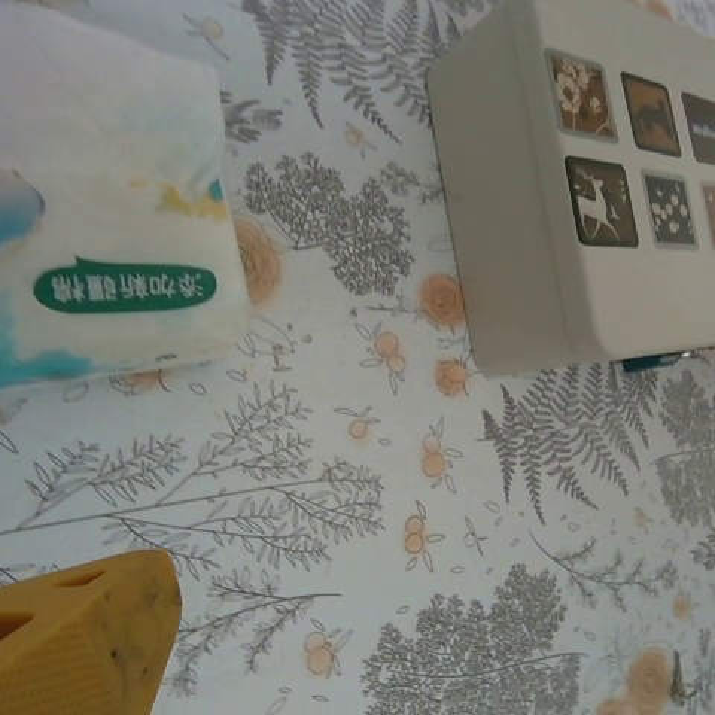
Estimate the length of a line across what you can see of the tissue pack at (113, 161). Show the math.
Actual size ≈ 9.6 cm
Endpoints: (113, 33), (113, 373)
Apparent size = 373 − 33 = 340 px
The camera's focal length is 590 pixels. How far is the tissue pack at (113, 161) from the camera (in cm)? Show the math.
Depth = focal length × actual size ÷ apparent size = 590 × 9.6 ÷ 340 = 16.7 cm
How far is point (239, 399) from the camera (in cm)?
23.3
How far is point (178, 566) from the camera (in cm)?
21.0
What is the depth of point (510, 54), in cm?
25.8
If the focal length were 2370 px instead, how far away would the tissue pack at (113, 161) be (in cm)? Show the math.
Depth = focal length × actual size ÷ apparent size = 2370 × 9.6 ÷ 340 = 66.9 cm
